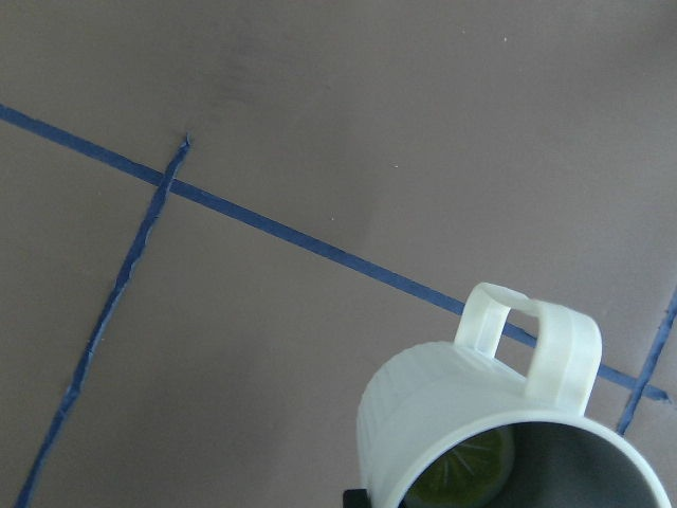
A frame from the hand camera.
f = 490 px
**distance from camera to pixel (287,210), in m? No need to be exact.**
around 0.36 m

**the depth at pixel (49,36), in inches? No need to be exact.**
around 13 in

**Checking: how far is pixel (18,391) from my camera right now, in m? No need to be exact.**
around 0.34 m

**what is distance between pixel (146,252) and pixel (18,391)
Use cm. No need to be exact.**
around 13 cm

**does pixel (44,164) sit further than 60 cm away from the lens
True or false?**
false

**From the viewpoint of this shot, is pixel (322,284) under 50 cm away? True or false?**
true

